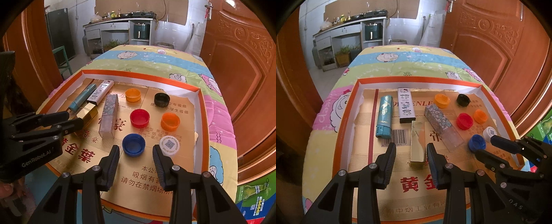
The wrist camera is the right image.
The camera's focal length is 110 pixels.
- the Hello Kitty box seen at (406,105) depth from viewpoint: 17.8 cm
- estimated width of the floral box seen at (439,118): 2.7 cm
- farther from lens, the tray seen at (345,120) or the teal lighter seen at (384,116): The teal lighter
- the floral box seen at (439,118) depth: 15.6 cm
